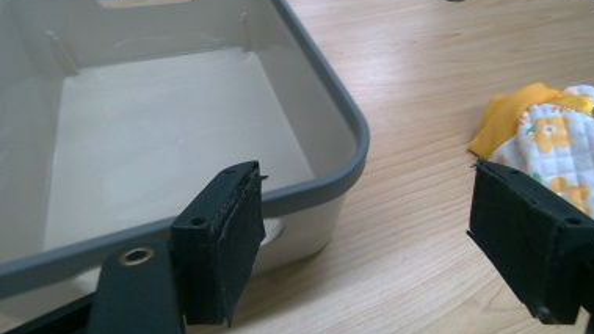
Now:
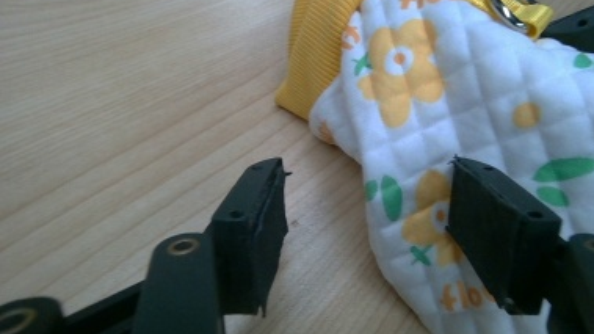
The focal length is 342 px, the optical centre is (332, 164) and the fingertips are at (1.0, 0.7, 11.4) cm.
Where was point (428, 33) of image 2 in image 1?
[564, 122]
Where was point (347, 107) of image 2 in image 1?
[519, 147]
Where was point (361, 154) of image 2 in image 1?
[526, 162]
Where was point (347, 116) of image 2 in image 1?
[517, 152]
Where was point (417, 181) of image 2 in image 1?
[551, 179]
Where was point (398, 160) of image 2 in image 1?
[542, 167]
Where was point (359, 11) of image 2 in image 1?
[528, 111]
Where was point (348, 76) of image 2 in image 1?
[522, 135]
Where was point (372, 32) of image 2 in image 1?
[536, 118]
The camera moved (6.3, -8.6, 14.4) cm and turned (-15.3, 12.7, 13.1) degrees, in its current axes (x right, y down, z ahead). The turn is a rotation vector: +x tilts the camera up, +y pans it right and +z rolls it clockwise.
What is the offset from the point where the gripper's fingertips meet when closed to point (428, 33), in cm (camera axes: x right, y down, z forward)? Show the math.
Match in image 1: (564, 122)
Lens distortion: small
Corrected for the turn = (564, 122) rotated by (15.3, -12.7, -13.1) degrees = (456, -9)
Disparity in y = -9 - 33 = -42 px
Pixels from centre = -9 - 164 = -173 px
Depth = (focal length * move down - pixels from centre * move ahead) / disparity = (342 * (-8.6) - (-173) * 14.4) / (-42) = (-2941.2 - (-2491.2)) / (-42) = -450 / (-42) = 10.7 cm
Right of the camera = (x - centre x) * depth / focal length = (428 - 332) * 10.7 / 342 = 3.0 cm
Down from the camera = (y - centre y) * depth / focal length = (33 - 164) * 10.7 / 342 = -4.1 cm
From the fingertips = (right, down, depth) - fingertips = (3.0, -4.1, 10.7) - (1.0, 0.7, 11.4) = (2.0, -4.8, -0.7) cm
Would closing now pinch that exact spot? no
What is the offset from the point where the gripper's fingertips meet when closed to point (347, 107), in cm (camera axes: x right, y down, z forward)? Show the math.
Match in image 1: (519, 147)
Lens distortion: small
Corrected for the turn = (519, 147) rotated by (15.3, -12.7, -13.1) degrees = (420, 25)
Disparity in y = 25 - 107 = -82 px
Pixels from centre = 25 - 164 = -139 px
Depth = (focal length * move down - pixels from centre * move ahead) / disparity = (342 * (-8.6) - (-139) * 14.4) / (-82) = (-2941.2 - (-2001.6)) / (-82) = -939.6 / (-82) = 11.5 cm
Right of the camera = (x - centre x) * depth / focal length = (347 - 332) * 11.5 / 342 = 0.5 cm
Down from the camera = (y - centre y) * depth / focal length = (107 - 164) * 11.5 / 342 = -1.9 cm
From the fingertips = (right, down, depth) - fingertips = (0.5, -1.9, 11.5) - (1.0, 0.7, 11.4) = (-0.5, -2.6, 0.1) cm
Would closing now pinch that exact spot? no
